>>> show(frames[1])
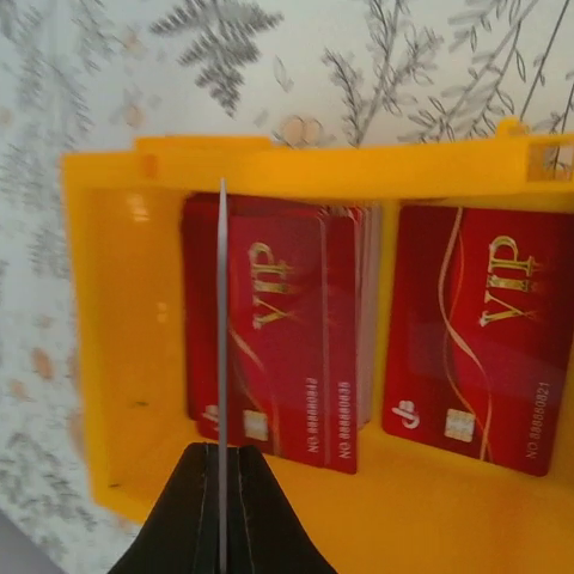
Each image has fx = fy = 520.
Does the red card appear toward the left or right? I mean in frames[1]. Right
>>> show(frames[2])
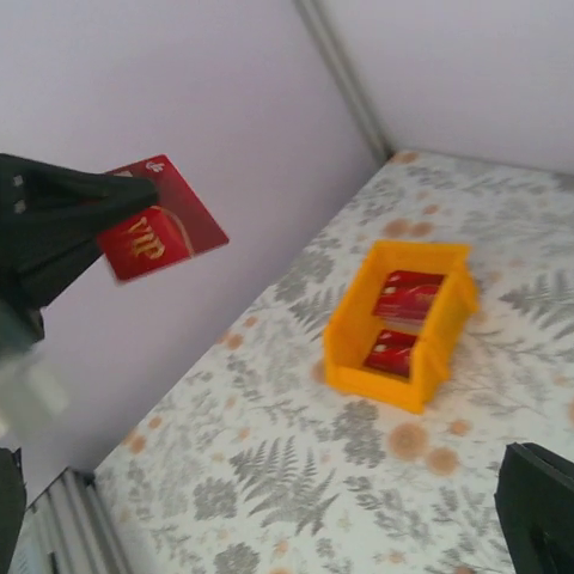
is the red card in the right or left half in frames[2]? Left
